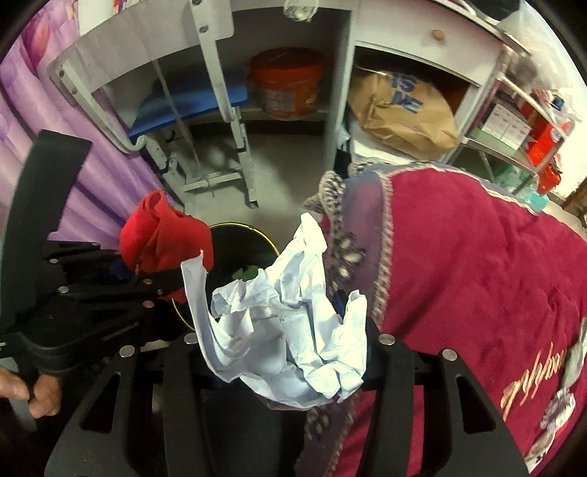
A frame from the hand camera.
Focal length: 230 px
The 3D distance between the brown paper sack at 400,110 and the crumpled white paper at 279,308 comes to 20.0 inches.
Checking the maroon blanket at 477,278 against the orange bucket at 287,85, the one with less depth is the maroon blanket.
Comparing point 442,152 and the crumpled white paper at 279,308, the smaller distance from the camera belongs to the crumpled white paper at 279,308.
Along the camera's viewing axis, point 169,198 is 24.1 inches out.
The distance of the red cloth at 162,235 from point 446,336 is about 8.6 inches.
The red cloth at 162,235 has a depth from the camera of 5.6 inches.
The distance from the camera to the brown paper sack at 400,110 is 15.4 inches.
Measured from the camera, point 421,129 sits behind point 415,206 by 8.6 inches.
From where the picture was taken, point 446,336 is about 4.9 inches away.
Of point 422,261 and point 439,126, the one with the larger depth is point 439,126.
